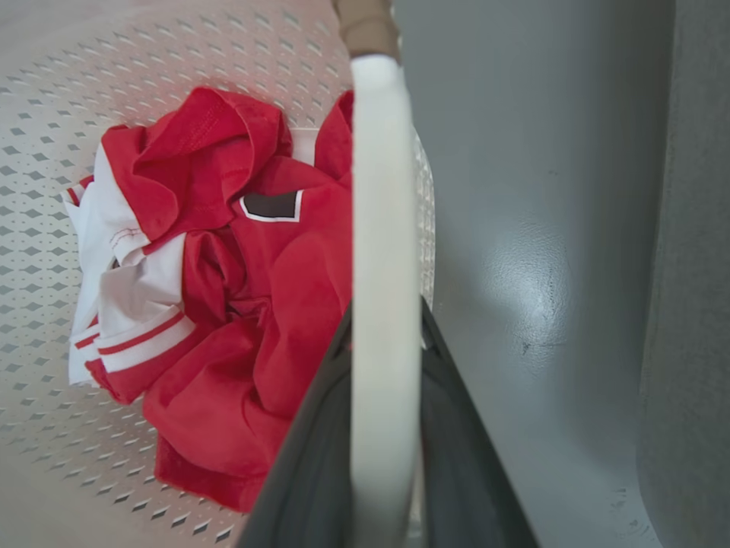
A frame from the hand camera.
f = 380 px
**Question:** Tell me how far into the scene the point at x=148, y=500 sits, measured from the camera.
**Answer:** around 17.0cm

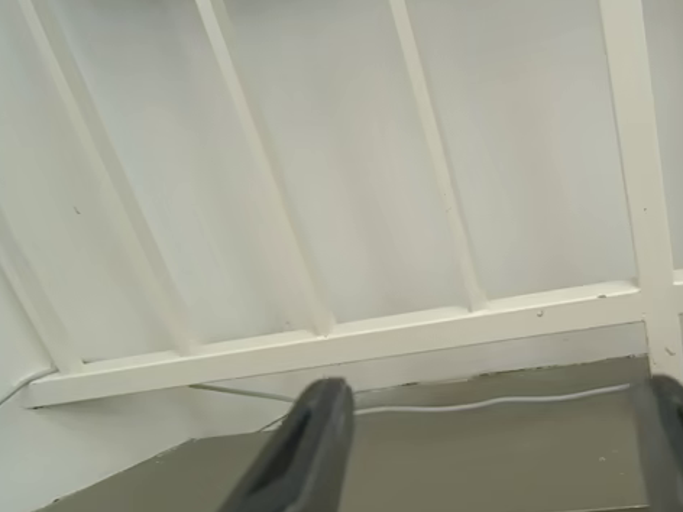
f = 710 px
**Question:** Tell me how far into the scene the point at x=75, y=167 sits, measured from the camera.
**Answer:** around 104.3cm

